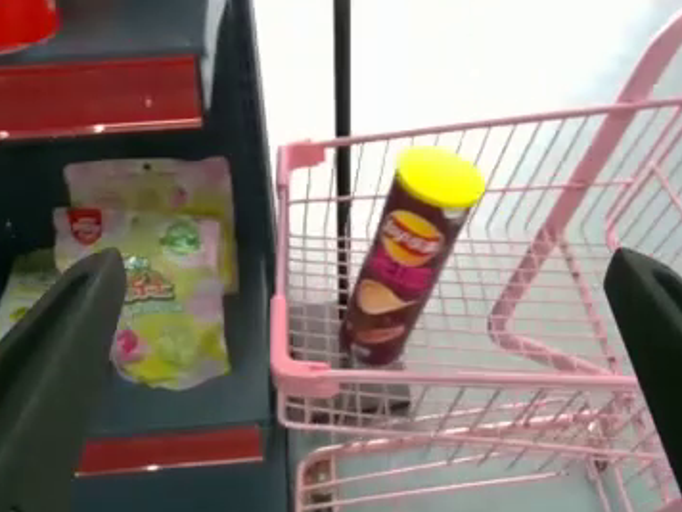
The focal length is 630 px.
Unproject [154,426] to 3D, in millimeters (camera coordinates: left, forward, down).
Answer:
(200, 656, 182)

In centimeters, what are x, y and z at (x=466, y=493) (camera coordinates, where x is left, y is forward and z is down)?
(-22.7, 113.8, 43.4)

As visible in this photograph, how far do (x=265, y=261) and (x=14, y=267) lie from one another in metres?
0.33

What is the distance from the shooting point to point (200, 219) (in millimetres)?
605

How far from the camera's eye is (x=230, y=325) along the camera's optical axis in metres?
0.75

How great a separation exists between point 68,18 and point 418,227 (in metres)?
0.28

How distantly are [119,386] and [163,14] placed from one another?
43.1 cm

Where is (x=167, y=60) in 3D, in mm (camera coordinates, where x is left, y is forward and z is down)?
(103, 373, -115)

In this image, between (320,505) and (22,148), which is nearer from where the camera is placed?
(22,148)

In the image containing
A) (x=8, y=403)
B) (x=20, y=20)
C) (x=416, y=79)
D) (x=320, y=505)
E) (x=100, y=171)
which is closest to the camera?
(x=8, y=403)

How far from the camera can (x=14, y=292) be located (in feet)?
2.49

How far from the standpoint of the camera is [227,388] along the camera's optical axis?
2.262 ft

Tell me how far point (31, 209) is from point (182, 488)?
50.1 centimetres

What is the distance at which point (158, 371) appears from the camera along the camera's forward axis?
67.2 cm

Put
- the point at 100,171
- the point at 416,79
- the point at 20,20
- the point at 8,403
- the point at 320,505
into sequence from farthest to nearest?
the point at 416,79
the point at 320,505
the point at 100,171
the point at 20,20
the point at 8,403

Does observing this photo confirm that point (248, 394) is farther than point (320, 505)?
No

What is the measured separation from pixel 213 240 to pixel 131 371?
0.20 metres

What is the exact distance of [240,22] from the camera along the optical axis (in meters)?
0.65

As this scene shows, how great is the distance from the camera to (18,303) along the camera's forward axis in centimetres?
73.9

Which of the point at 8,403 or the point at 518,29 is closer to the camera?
the point at 8,403

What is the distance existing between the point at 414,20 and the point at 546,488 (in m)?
1.95

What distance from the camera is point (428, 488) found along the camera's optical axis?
3.716 feet

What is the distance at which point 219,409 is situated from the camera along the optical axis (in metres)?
0.67
